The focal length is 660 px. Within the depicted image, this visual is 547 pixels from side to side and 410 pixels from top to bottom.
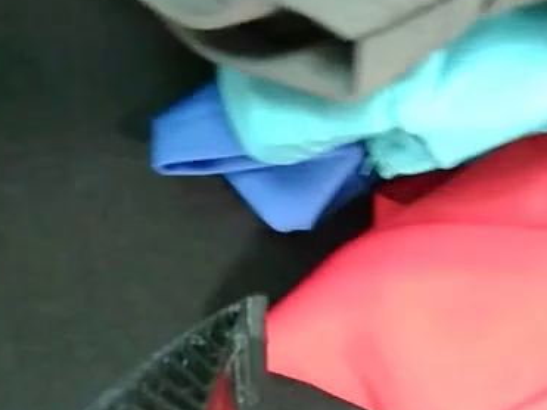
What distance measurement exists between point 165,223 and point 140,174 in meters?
0.018

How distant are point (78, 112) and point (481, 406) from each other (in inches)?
6.27

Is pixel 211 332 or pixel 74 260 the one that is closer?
pixel 211 332

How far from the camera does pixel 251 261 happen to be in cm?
22.3

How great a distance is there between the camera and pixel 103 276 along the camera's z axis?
22.9 centimetres

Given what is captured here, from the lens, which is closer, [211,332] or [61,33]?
[211,332]

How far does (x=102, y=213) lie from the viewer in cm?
23.0

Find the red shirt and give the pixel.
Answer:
[512, 313]

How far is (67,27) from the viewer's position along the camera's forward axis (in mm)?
234

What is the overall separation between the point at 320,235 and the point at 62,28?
0.110 m

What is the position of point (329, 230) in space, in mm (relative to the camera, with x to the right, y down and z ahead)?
(19, 9, 221)

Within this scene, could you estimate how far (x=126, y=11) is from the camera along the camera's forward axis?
23.1 cm

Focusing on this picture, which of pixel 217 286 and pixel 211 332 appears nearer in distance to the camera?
pixel 211 332

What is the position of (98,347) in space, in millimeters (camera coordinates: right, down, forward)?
(-59, 48, 228)

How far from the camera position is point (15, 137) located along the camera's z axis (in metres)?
0.234

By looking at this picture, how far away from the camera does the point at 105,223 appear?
230 millimetres

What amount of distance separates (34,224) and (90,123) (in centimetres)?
3.9

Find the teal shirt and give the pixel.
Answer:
(453, 103)

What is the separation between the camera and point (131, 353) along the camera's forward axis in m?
0.227
